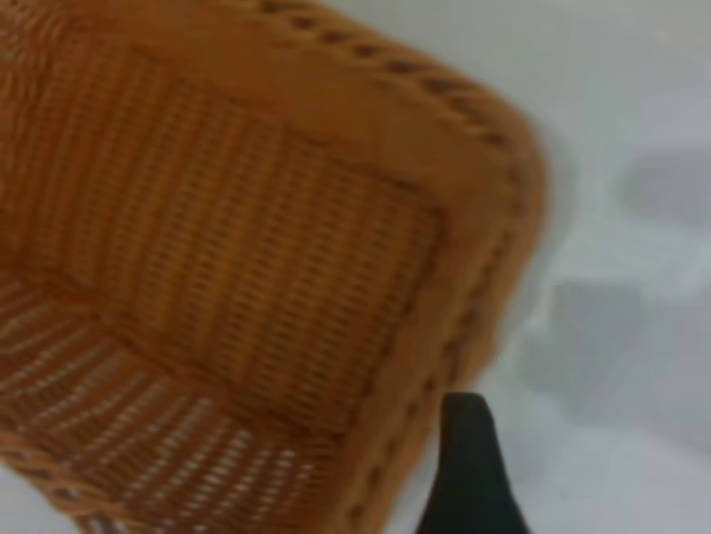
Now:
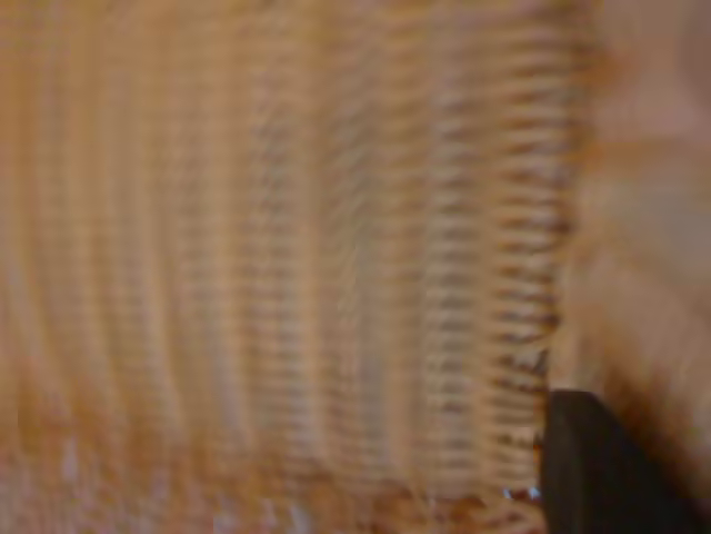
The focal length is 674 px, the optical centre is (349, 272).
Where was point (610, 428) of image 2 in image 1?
on the gripper
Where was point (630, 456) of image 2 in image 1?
on the gripper
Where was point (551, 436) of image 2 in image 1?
on the gripper
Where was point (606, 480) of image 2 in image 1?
on the gripper
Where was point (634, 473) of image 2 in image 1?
on the gripper
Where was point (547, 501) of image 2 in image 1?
on the gripper
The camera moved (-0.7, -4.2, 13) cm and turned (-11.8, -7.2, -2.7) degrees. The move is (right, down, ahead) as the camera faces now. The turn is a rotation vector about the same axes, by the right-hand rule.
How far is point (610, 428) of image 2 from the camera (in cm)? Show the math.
In image 1: it moves with the camera, so can't triangulate
Depth ≈ 10.8 cm
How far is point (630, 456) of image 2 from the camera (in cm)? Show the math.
In image 1: it moves with the camera, so can't triangulate
Depth ≈ 10.1 cm
